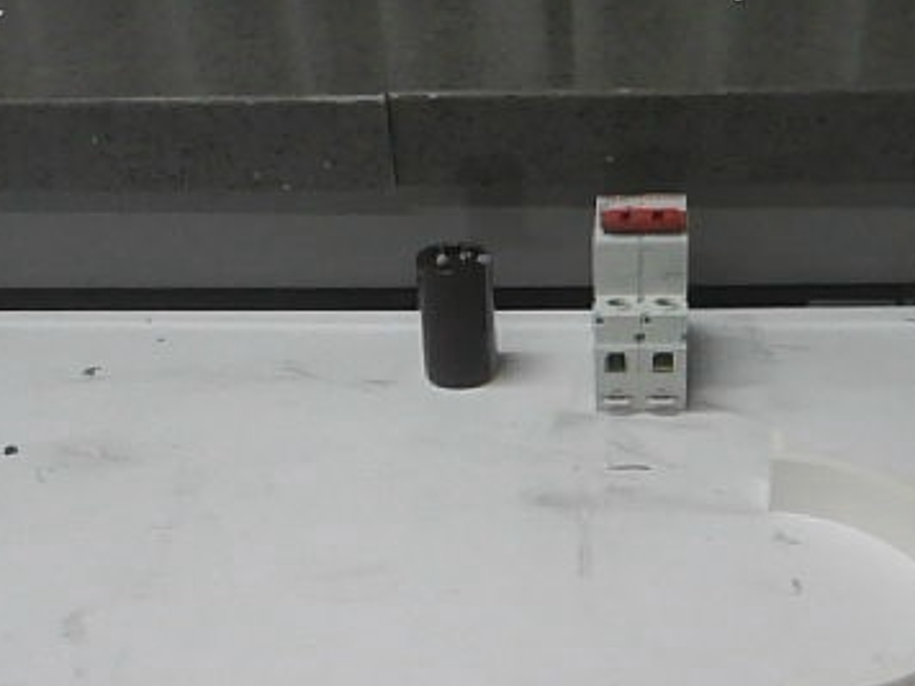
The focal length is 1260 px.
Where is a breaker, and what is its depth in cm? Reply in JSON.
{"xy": [641, 235], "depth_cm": 46.5}
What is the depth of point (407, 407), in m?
0.500
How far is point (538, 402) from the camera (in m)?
0.500
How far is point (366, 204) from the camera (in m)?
0.551
